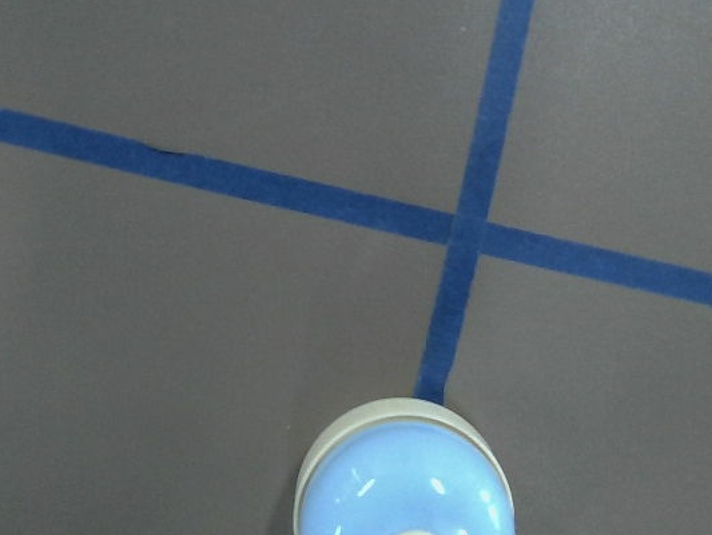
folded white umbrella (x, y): Folded white umbrella not found
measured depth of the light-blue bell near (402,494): 16.0 cm
